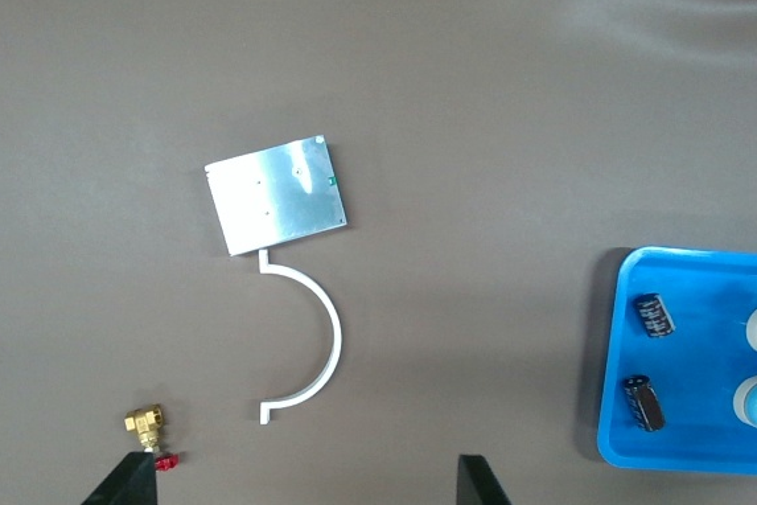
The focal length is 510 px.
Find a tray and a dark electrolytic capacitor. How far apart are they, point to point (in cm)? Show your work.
Tray: pixel (696, 365), depth ≈ 62.7 cm
Dark electrolytic capacitor: pixel (644, 402), depth ≈ 59.5 cm
Difference across the image ≈ 9.3 cm
Depth difference = 62.7 - 59.5 = 3.2 cm
Distance = √(difference across the image² + depth difference²) = √(9.3² + 3.2²) = 9.8 cm
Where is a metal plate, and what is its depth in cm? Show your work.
Location: (276, 196)
Opposite edges: (216, 211), (336, 179)
Size in pixels = √((336 - 216)² + (211 - 179)²) = 124 px
Physical size ≈ 13.2 cm
Distance = focal length × physical size / size in pixels = 510 × 13.2 / 124 = 54.3 cm
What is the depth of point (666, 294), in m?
0.62
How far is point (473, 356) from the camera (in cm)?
61.1
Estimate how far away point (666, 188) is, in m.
0.61
